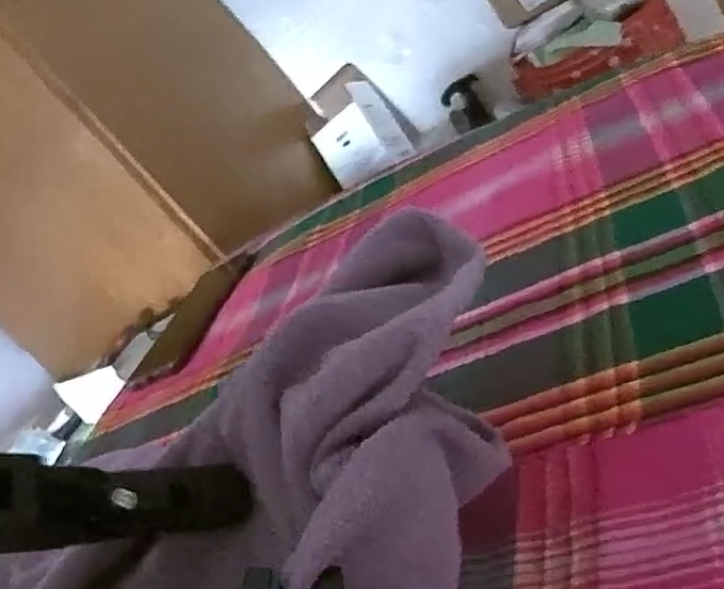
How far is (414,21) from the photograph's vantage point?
1.352 m

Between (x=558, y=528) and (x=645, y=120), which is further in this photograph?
(x=645, y=120)

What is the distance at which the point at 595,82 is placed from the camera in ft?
1.485

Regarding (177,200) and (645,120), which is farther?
(177,200)

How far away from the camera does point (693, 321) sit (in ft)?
0.755

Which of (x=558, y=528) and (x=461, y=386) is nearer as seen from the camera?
(x=558, y=528)

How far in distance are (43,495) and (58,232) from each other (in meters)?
1.270

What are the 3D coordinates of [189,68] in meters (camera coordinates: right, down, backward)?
(-0.345, -0.482, -1.287)

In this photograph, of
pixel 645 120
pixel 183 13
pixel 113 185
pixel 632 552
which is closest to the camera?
pixel 632 552

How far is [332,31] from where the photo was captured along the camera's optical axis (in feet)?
4.699

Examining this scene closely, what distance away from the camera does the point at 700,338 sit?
221 mm

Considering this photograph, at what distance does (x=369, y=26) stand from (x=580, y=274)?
124.6 cm

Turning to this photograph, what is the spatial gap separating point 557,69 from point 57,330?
1280 millimetres

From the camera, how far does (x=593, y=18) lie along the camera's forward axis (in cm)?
100.2

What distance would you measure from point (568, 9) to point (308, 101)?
713mm

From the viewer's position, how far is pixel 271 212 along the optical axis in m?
1.346

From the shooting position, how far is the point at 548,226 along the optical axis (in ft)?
1.138

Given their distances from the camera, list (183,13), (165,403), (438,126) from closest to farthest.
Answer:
(165,403), (183,13), (438,126)

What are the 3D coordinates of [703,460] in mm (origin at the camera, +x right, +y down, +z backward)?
(108, 47, -182)

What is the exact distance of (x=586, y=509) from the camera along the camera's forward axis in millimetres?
195

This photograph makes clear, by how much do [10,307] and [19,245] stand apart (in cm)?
27.7

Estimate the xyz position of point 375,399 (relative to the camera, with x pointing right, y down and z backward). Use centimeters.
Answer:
(0.3, 2.5, -15.5)

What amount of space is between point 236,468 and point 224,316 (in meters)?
0.377
